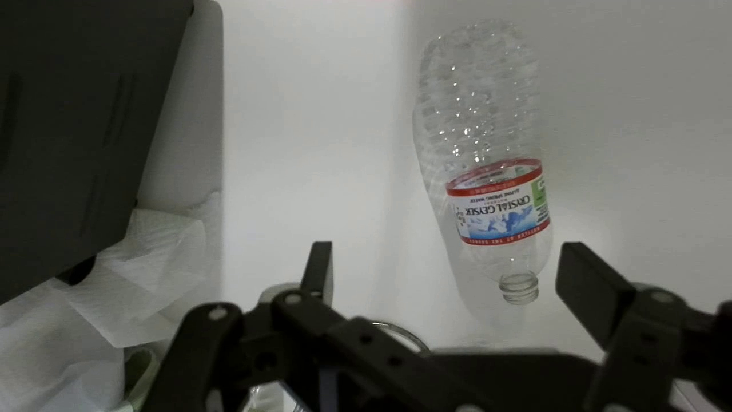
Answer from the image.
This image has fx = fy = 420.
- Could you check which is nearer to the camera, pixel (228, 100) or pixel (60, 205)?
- Pixel (60, 205), by the look of it.
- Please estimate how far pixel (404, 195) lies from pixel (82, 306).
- I get 26.8 cm.
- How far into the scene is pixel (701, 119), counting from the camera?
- Pixel (701, 119) sits about 28.8 cm away.
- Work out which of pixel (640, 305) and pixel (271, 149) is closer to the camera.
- Should be pixel (640, 305).
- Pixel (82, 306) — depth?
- It's roughly 33.0 cm from the lens.
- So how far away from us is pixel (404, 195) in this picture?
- 33.5 cm or so.
